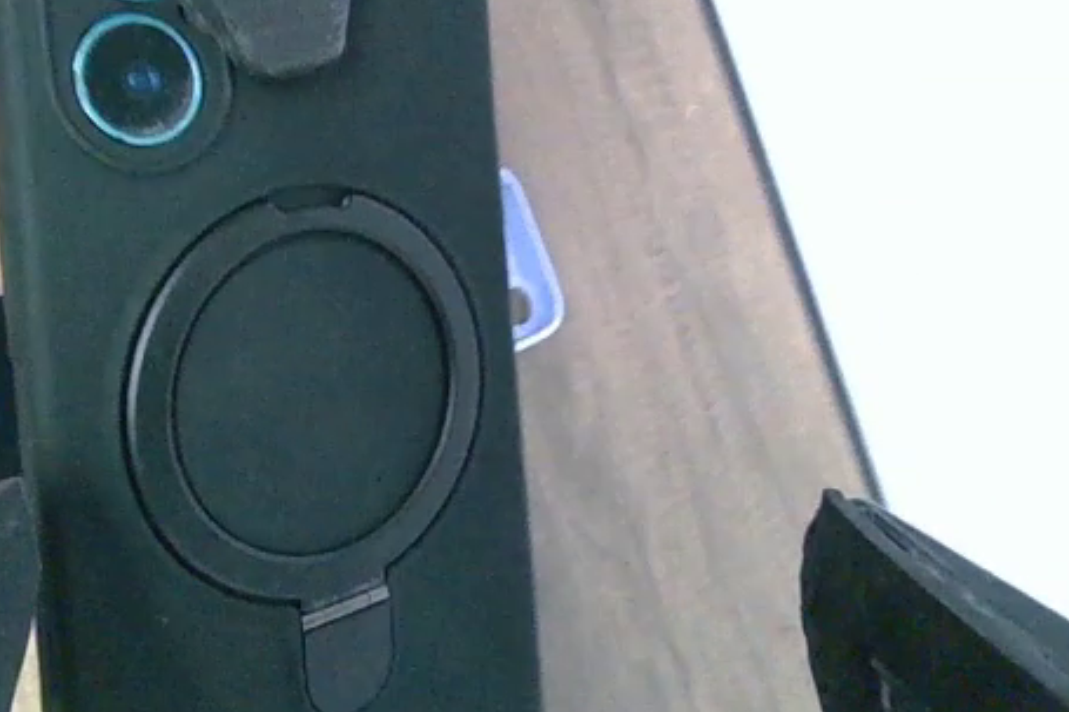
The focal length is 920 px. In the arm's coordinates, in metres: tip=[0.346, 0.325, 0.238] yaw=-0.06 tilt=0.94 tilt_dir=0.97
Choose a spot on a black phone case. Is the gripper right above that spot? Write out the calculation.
Black phone case: at (257, 316)
Going straight down, the gripper lands at: (307, 548)
Offset right in the image: about -0.012 m
Offset up in the image: about 0.027 m
Image right, in the arm's axes = (cos(yaw), sin(yaw)) = (cos(-0.06), sin(-0.06)) = (0.998, -0.060)
Image up, in the arm's axes = (-sin(yaw), cos(yaw)) = (0.060, 0.998)
Move = offset right * image right + offset up * image up = -0.012 * (0.998, -0.060) + 0.027 * (0.060, 0.998) = (-0.010, 0.028) m
New position = tip + move = (0.346, 0.325) + (-0.010, 0.028) = (0.336, 0.353) m
Length of the move = sqrt((-0.010)^2 + 0.028^2) = 0.030 m
Lined up (within 0.02 m)? 0.030 >= 0.02, so no
